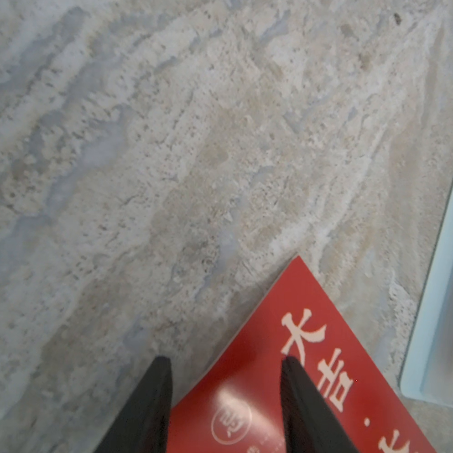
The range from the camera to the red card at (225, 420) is 10.2 centimeters.
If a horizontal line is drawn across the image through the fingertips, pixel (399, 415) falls below it.
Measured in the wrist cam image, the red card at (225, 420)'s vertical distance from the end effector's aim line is 2.0 centimeters down.
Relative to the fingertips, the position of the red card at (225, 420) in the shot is lower.
